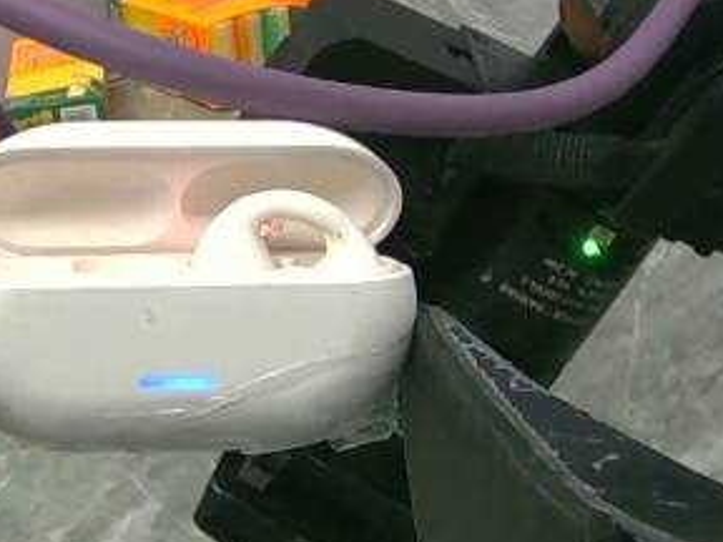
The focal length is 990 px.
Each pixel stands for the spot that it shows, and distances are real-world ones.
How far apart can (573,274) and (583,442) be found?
0.181m

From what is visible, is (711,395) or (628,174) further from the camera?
(711,395)

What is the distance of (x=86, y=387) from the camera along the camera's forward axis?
0.128 m

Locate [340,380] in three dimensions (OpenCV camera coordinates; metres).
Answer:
(-0.003, 0.015, 0.135)

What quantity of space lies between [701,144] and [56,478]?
1.171 feet

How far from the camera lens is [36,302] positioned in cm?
12.4

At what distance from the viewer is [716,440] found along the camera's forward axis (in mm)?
501

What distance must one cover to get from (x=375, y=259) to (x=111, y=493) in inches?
14.49

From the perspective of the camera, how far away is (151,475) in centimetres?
47.7

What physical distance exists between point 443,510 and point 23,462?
0.410 metres

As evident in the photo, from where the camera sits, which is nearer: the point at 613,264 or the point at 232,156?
the point at 232,156

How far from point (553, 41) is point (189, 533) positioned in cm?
27.9

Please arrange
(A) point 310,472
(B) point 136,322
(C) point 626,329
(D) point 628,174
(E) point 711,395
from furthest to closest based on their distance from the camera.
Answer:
(C) point 626,329 → (E) point 711,395 → (A) point 310,472 → (D) point 628,174 → (B) point 136,322

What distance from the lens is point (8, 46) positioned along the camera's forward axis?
0.768m

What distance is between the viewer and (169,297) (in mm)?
127

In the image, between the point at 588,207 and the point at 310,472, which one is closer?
the point at 588,207

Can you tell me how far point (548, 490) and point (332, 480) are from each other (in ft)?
0.720

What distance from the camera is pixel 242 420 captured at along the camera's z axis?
0.442ft

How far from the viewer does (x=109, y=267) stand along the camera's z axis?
13.3 cm

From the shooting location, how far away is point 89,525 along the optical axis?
0.454m

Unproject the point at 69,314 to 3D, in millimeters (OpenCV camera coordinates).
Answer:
(-38, 6, 125)

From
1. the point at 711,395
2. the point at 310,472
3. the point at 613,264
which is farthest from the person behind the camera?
the point at 711,395

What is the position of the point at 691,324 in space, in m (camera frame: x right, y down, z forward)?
(0.177, 0.028, 0.566)
